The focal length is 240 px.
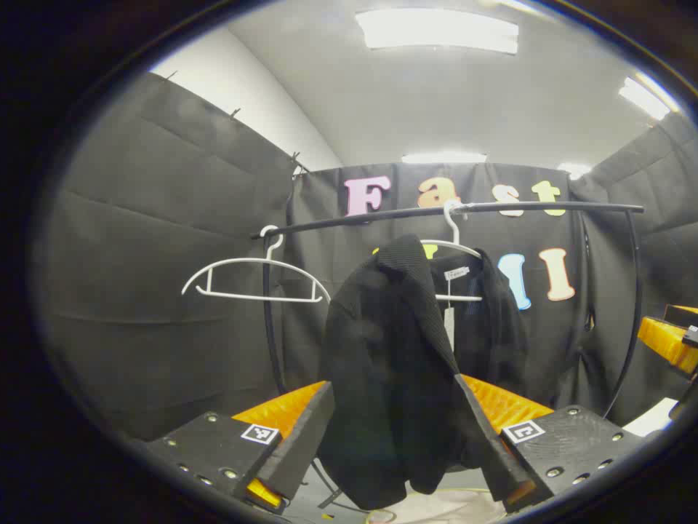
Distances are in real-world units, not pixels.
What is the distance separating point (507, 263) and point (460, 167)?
706 millimetres

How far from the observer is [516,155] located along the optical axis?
82.81 inches

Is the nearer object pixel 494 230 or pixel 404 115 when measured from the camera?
pixel 494 230

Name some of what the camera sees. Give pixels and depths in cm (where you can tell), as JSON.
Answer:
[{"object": "white hanger", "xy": [460, 251]}, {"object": "black jacket", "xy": [406, 364], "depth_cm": 26.5}]

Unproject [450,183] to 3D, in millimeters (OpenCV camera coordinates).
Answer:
(549, -504, 1140)

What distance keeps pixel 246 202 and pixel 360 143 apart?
2317 millimetres

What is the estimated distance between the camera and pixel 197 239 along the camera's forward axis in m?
0.824

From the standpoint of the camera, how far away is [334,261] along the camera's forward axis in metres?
1.316

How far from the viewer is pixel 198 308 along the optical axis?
31.42 inches

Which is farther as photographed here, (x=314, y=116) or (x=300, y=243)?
(x=314, y=116)

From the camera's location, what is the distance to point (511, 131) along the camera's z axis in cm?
179.0

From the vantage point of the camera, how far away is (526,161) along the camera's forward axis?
2.117 metres

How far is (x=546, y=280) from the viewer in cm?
79.1

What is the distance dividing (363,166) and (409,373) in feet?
4.827

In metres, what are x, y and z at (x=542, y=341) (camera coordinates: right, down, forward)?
(0.822, 0.401, 0.692)

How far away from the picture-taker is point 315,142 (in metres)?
2.545

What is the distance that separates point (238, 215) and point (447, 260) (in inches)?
41.07

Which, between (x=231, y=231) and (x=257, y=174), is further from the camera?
(x=257, y=174)
